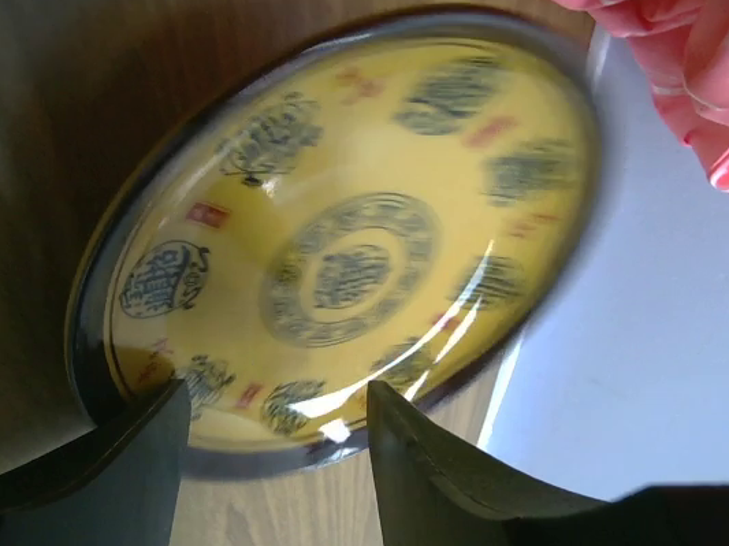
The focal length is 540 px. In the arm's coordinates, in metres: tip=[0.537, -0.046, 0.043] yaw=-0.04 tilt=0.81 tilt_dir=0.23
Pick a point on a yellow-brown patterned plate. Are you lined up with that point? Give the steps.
Yellow-brown patterned plate: pixel (364, 255)
Going straight down, the gripper lands at: (260, 384)
Gap right in the picture ≈ 0.029 m
Gap up in the picture ≈ 0.034 m
Picture right, in the arm's axes = (cos(yaw), sin(yaw)) = (cos(-0.04), sin(-0.04)) = (0.999, -0.040)
Picture up, in the arm's axes = (-sin(yaw), cos(yaw)) = (0.040, 0.999)
Move = gap right × picture right + gap up × picture up = 0.029 × (0.999, -0.040) + 0.034 × (0.040, 0.999) = (0.030, 0.033) m
Target = tip + move = (0.537, -0.046) + (0.030, 0.033) = (0.567, -0.013) m
Distance to move = √(0.030² + 0.033²) = 0.045 m
Lined up (within 0.02 m)? 0.045 ≥ 0.02, so no
